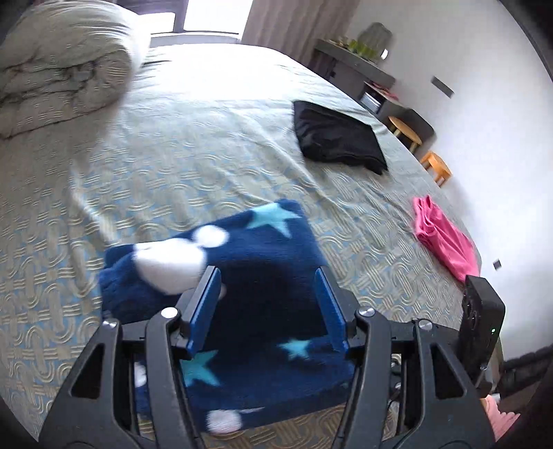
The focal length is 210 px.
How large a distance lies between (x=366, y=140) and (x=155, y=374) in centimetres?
66.2

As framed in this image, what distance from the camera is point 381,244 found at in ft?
1.246

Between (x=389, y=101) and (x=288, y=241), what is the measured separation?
1.933m

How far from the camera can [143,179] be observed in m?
0.321

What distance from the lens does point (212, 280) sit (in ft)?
0.346

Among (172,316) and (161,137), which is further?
(161,137)

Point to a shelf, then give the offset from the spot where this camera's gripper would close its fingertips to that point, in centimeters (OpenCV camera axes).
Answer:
(356,66), offset (83.9, -150.1, 136.4)

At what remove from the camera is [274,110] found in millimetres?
553

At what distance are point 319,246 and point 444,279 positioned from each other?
14.57 inches

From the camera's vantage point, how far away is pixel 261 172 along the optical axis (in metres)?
0.393

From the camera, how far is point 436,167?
125.0 centimetres

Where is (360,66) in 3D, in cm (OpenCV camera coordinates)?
(86.7, -144.1, 146.7)

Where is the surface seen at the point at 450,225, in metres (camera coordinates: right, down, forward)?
(0.536, 0.013, 0.456)

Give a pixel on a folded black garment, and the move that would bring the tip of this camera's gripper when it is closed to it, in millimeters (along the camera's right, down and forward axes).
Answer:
(339,138), offset (185, -249, 373)

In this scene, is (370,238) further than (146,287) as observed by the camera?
Yes

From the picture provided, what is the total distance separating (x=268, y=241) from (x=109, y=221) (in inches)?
10.11

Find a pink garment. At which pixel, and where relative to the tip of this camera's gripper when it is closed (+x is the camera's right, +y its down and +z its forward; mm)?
(442,238), offset (467, 12, 296)

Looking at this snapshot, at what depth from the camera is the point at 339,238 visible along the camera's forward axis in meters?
0.362

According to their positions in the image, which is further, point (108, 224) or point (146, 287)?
point (108, 224)

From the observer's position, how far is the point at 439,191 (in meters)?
0.640

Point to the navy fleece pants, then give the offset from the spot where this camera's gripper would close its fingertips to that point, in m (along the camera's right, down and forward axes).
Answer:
[242,276], offset (-0.020, 0.010, 0.036)
